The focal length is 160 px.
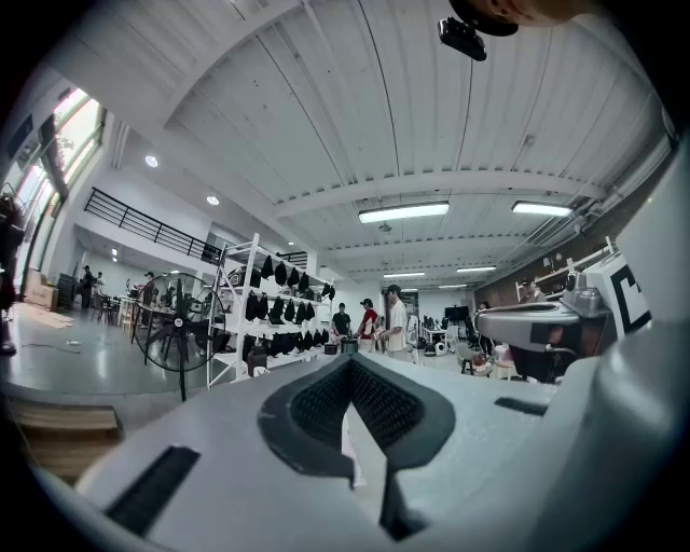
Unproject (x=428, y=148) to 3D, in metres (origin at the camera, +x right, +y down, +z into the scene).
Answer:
(0.895, -1.383, 1.419)

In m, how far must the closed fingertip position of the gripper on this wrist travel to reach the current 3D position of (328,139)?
1.969

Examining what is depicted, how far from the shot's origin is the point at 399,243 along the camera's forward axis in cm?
374.2

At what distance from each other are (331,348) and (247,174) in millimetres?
2764

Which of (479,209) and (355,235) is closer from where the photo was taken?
(479,209)

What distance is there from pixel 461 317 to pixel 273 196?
6.877 metres

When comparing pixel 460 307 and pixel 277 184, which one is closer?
pixel 277 184

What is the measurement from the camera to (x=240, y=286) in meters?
1.539

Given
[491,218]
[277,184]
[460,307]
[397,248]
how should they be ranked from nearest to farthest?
[277,184], [491,218], [397,248], [460,307]

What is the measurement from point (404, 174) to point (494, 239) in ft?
9.836

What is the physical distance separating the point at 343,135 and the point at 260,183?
4.482ft

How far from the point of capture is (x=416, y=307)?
580.4 centimetres

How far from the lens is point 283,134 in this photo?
131.9 cm

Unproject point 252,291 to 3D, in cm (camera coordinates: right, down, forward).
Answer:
(-93.8, 18.0, 148.5)

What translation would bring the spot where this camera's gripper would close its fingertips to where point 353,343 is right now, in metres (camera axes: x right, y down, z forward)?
(0.081, 0.991, 2.207)

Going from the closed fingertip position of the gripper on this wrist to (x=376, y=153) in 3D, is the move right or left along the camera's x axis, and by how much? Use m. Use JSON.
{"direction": "right", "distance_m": 0.327}

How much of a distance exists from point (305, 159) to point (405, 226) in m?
2.205

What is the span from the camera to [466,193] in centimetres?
197.0

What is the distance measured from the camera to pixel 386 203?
2387 mm

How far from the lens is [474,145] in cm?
123.0

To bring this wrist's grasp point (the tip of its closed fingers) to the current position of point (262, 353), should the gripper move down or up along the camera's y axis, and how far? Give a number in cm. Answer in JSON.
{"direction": "down", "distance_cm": 52.8}

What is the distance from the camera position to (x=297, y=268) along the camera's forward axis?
2178 millimetres

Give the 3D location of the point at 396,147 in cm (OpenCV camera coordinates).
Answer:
(53.3, -137.7, 146.8)

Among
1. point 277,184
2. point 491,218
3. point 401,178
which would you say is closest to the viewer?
point 401,178

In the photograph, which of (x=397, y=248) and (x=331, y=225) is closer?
(x=331, y=225)

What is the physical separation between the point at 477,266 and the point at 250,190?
573.9 centimetres

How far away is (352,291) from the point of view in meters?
6.180
